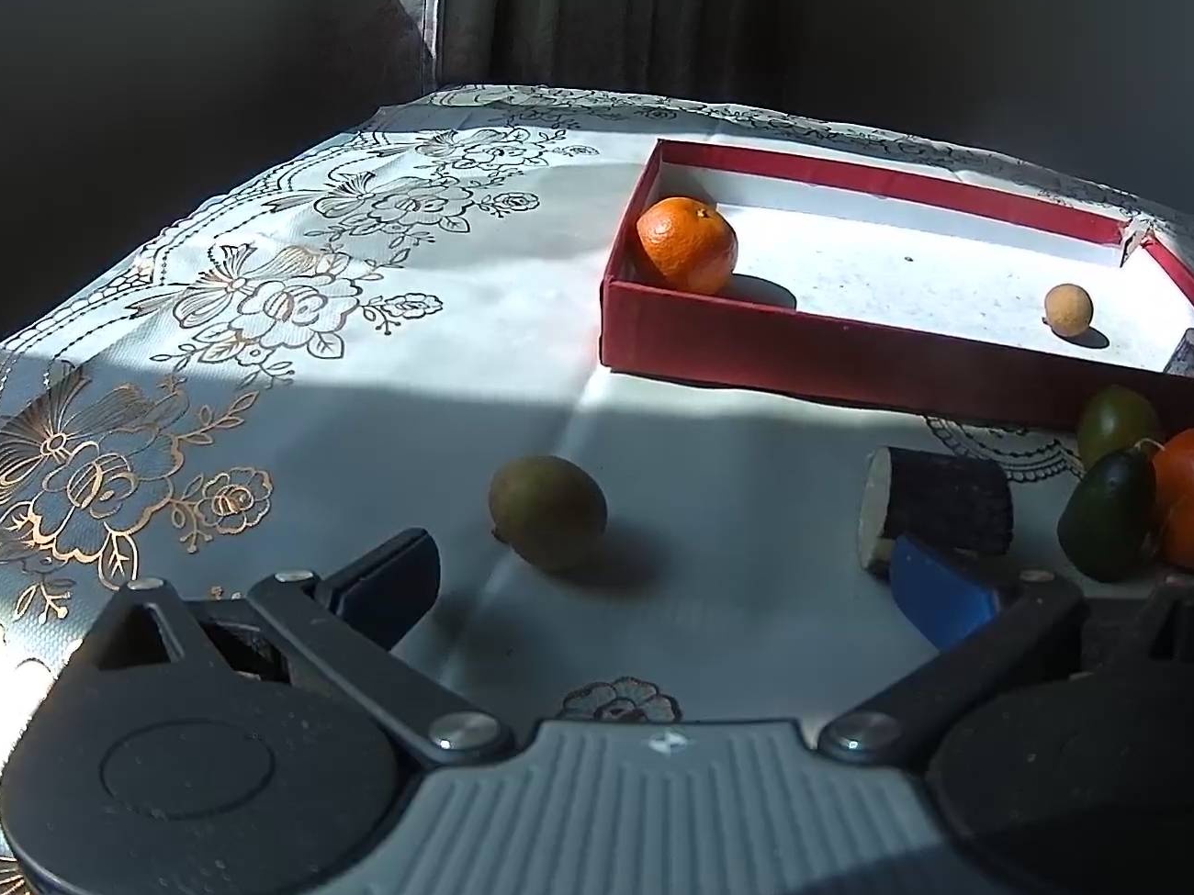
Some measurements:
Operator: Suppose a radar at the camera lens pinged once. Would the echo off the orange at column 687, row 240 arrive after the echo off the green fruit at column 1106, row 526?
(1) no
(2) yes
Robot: 2
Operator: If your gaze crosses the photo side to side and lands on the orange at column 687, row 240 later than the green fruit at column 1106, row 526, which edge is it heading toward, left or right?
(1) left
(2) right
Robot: 1
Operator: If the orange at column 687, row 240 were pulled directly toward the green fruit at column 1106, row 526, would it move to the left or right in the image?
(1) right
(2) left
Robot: 1
